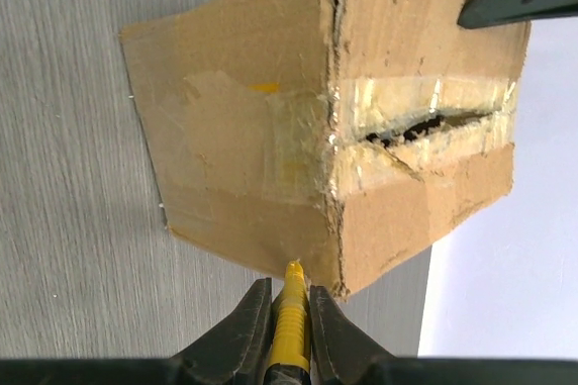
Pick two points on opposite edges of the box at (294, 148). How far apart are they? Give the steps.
Physical size ≈ 29.0 cm
Endpoints: (149, 148), (512, 148)
Size in pixels = 512 - 149 = 363 px
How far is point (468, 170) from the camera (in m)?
0.29
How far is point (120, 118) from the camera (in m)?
0.27
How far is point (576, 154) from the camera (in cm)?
56.2
